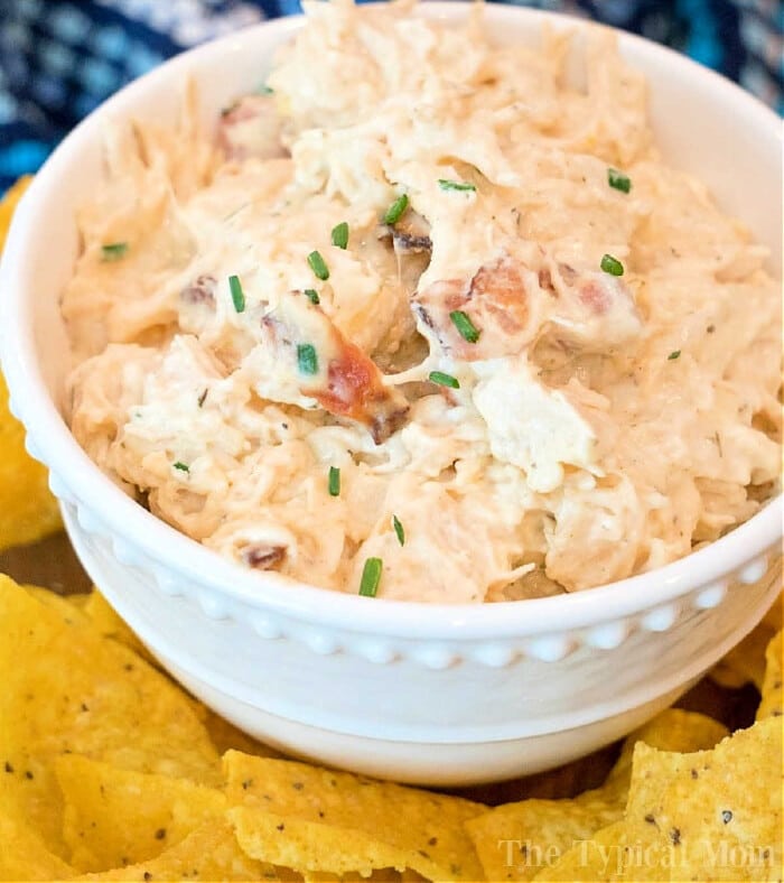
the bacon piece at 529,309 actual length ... 0.038 metres
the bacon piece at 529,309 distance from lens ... 0.305 metres
